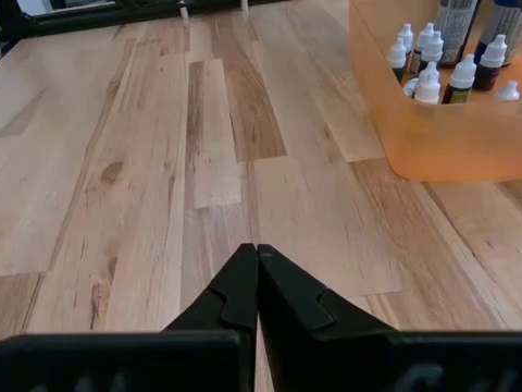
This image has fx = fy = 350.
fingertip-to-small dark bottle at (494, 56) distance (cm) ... 35
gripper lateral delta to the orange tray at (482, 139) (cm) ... right: 16
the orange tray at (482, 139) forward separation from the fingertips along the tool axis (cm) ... 13
